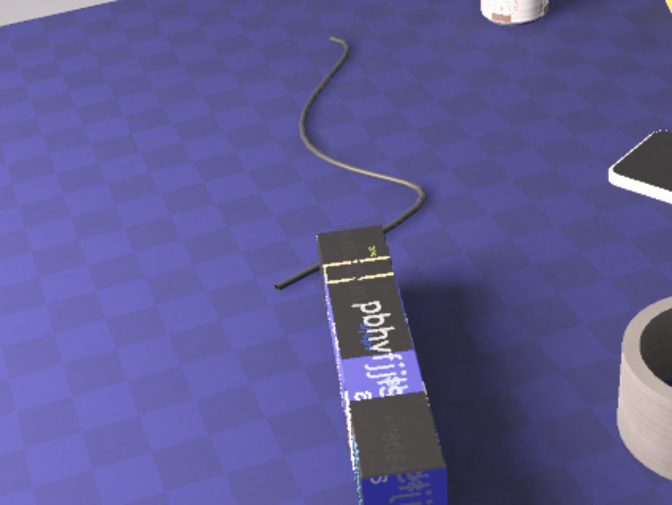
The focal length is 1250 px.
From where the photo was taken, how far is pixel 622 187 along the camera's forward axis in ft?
2.632

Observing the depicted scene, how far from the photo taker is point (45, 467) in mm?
632

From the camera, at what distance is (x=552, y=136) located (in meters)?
0.863

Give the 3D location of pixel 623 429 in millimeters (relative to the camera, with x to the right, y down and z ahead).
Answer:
(141, 87, 611)

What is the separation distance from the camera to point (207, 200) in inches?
32.79

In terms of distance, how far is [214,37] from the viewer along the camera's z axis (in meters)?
1.044

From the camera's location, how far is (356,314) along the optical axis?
64.0 centimetres

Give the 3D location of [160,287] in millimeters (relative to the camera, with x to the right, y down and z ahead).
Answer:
(-107, 21, 755)

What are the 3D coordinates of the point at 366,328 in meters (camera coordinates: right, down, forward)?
(0.015, 0.038, 0.630)

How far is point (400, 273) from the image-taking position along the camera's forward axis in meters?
0.746

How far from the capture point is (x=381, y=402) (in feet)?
1.910

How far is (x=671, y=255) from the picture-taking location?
2.422 ft
